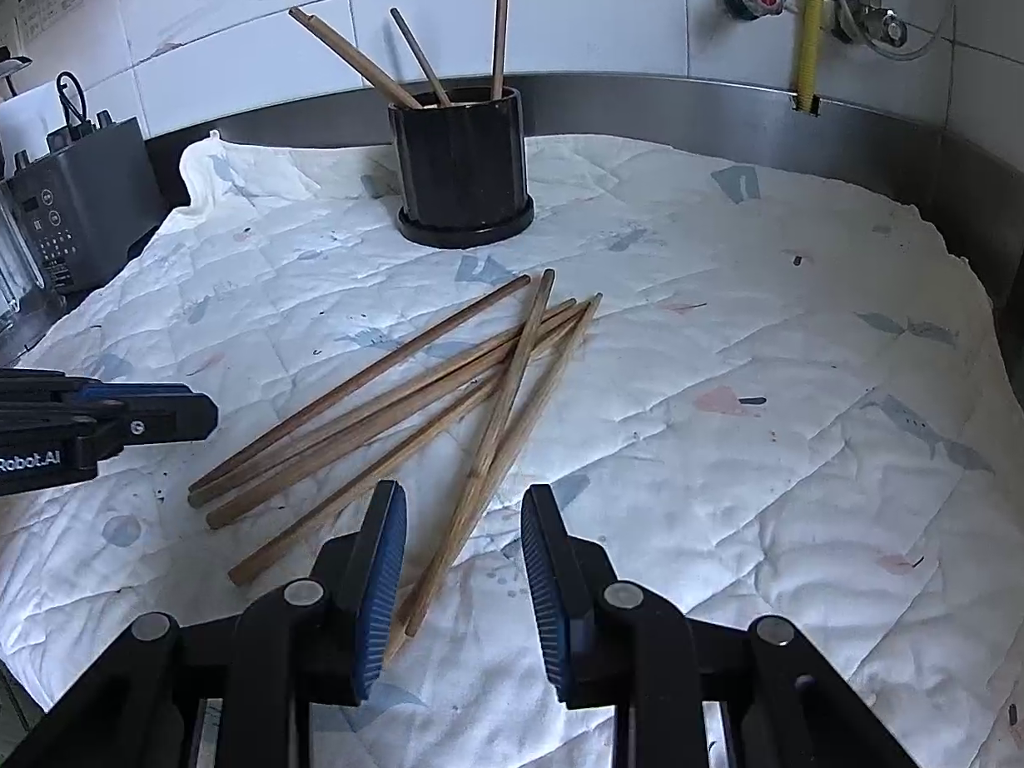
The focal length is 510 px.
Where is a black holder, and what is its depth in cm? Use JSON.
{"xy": [464, 152], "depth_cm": 34.8}
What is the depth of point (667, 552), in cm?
16.7
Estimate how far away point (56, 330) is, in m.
0.38
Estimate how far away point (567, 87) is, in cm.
42.3
